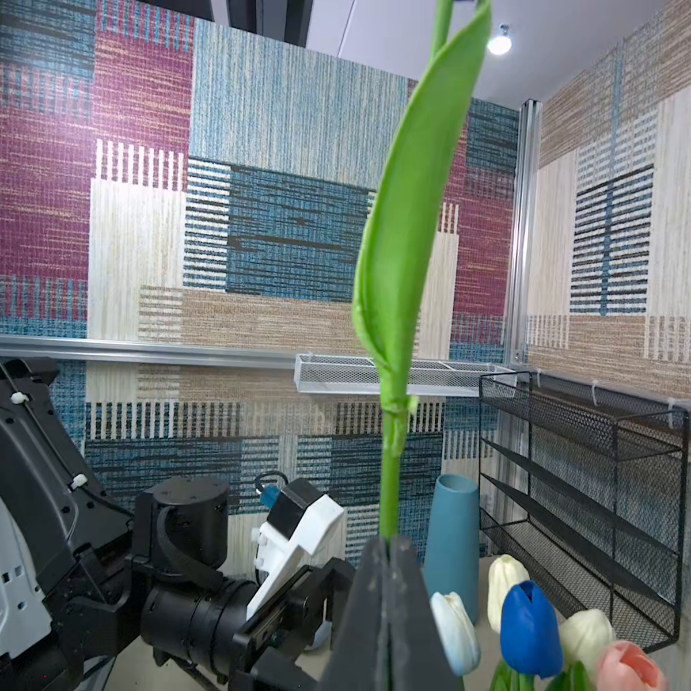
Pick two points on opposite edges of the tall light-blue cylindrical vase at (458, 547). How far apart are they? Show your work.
Real size ≈ 8.6 cm
Edge pixels: (426, 547), (478, 548)
Size in the image = √((478 - 426)² + (548 - 547)²) = 52 px
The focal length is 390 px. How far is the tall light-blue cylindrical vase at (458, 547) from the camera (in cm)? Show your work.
Distance from the camera = focal length · real size / size in the image = 390 · 8.6 / 52 = 64.5 cm
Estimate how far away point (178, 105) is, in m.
0.669
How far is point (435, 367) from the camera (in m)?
0.824
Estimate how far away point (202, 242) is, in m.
0.698
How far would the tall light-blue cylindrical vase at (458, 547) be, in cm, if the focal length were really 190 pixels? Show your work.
Distance from the camera = focal length · real size / size in the image = 190 · 8.6 / 52 = 31.4 cm
